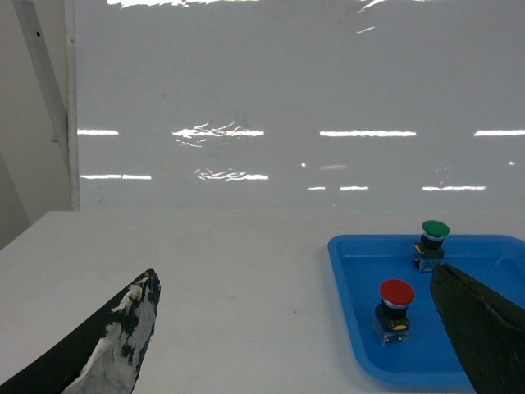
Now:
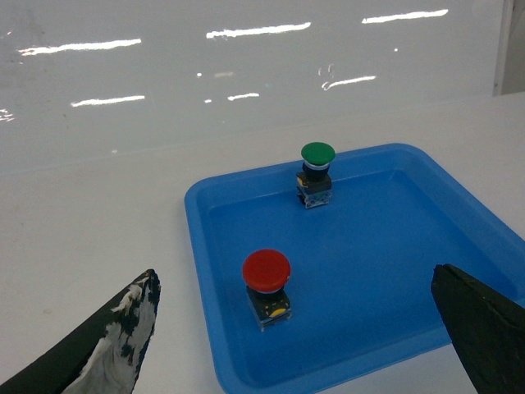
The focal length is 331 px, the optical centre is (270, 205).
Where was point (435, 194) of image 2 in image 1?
out of view
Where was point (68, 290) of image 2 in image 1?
[243, 289]
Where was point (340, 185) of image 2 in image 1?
[449, 260]
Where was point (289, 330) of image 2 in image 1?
[404, 350]
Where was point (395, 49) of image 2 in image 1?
[510, 163]
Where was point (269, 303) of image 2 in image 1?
[394, 319]
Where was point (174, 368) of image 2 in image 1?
[317, 353]
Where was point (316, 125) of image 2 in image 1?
[429, 213]
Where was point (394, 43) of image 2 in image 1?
[510, 156]
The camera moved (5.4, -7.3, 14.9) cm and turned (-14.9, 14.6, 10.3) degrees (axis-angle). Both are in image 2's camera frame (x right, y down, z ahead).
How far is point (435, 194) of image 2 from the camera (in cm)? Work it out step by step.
Match in image 1: out of view, so can't triangulate
Estimated depth ≈ 42.3 cm
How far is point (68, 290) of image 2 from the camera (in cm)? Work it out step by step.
Match in image 1: (243, 289)
Lens distortion: small
With the camera's turn undone = (243, 289) rotated by (14.9, -14.6, -10.3) degrees = (165, 214)
Disparity in x = 165 − 68 = 97 px
Pixels from centre = 165 − 270 = -105 px
Depth = (focal length × move right − pixels from centre × move ahead) / disparity = (331 × 5.4 − (-105) × 14.9) / 97 = (1787.4 − (-1564.5)) / 97 = 3351.9 / 97 = 34.6 cm
